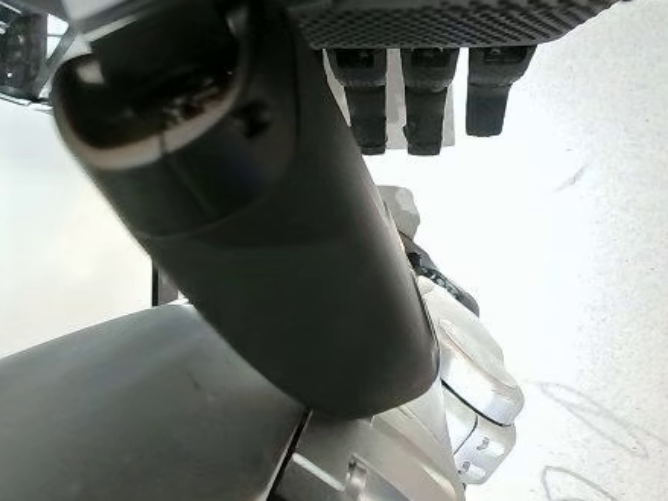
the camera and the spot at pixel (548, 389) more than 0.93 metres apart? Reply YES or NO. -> NO
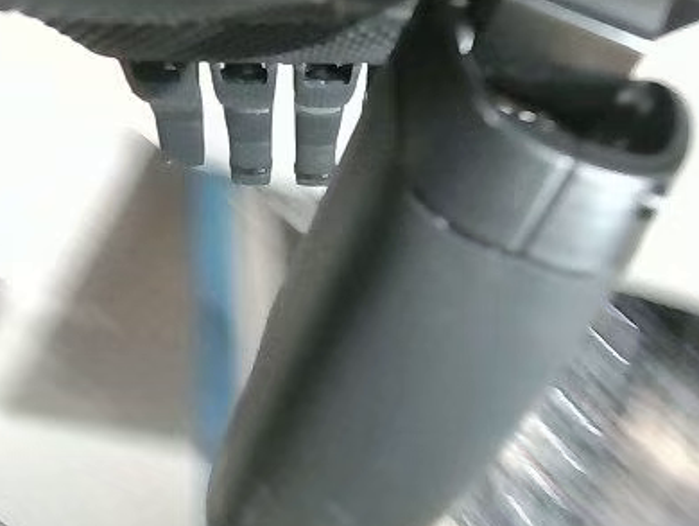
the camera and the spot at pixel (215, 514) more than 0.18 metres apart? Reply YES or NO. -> NO
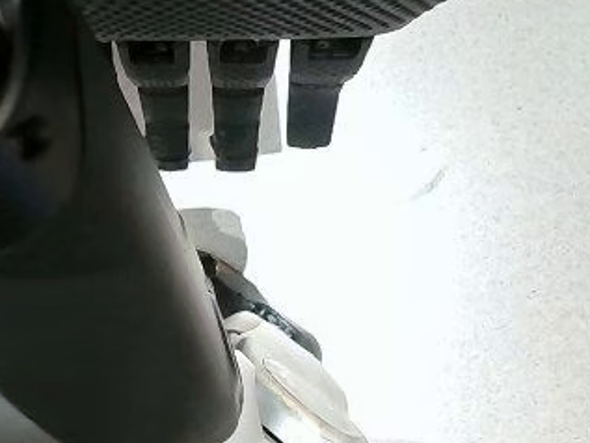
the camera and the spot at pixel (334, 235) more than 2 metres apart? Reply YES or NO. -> NO
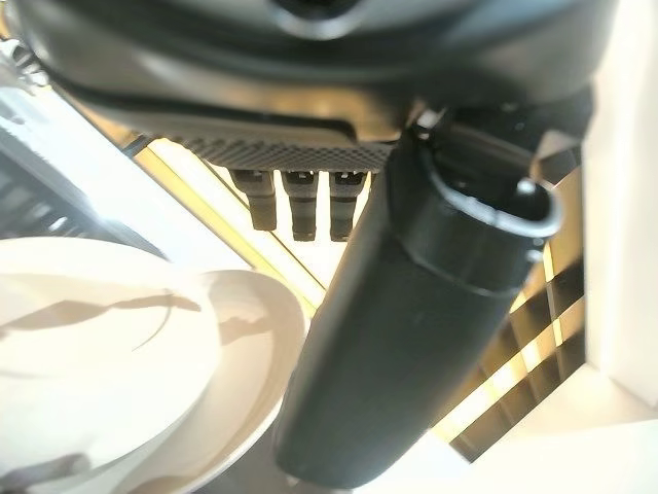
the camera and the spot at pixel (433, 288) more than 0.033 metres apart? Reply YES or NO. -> YES
